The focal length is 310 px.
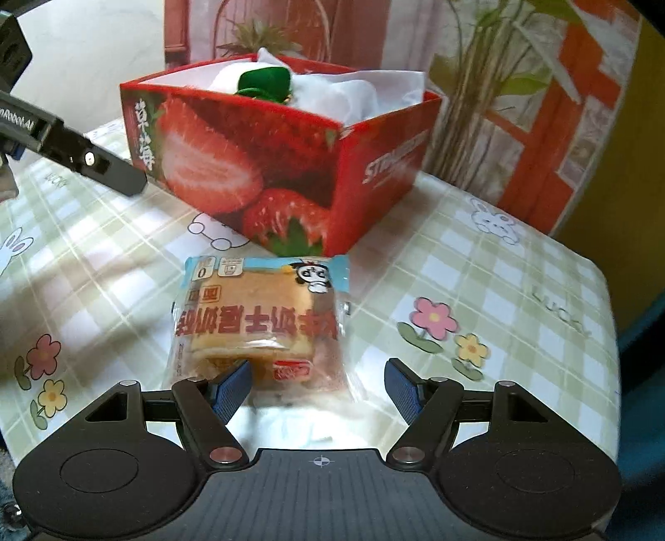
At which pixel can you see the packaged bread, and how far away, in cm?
[258,321], 16.4 cm

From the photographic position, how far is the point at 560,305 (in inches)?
10.32

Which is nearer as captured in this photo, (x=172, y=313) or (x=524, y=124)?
(x=172, y=313)

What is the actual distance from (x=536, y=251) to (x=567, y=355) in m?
0.163

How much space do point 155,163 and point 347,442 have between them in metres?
0.327

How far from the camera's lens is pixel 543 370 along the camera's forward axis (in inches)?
8.18

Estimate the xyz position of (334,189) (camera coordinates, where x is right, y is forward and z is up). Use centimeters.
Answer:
(0.9, 18.4, 6.2)

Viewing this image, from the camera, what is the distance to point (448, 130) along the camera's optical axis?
1.415ft

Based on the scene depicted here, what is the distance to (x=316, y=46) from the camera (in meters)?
0.474

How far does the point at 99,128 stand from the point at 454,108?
2.231ft

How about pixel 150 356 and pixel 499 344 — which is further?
pixel 499 344

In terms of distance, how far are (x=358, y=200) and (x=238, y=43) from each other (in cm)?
68.6

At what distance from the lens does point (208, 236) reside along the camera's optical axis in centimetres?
26.8

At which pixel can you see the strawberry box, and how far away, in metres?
[291, 167], 0.190 metres

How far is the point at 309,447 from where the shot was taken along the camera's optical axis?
0.162 metres

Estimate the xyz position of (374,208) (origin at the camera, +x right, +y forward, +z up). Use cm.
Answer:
(4.9, 27.2, 7.5)

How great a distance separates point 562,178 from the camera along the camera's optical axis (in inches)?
13.28

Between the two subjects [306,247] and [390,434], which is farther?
[306,247]

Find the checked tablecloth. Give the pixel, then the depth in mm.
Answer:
(520, 291), 268 mm

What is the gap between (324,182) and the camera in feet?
0.604
